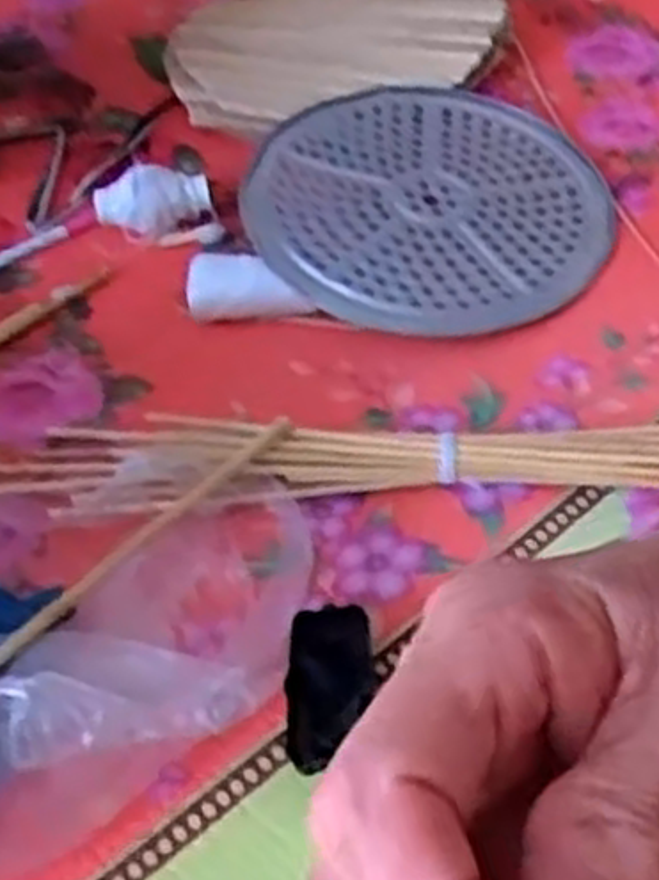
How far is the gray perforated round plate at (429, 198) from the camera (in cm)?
114.6
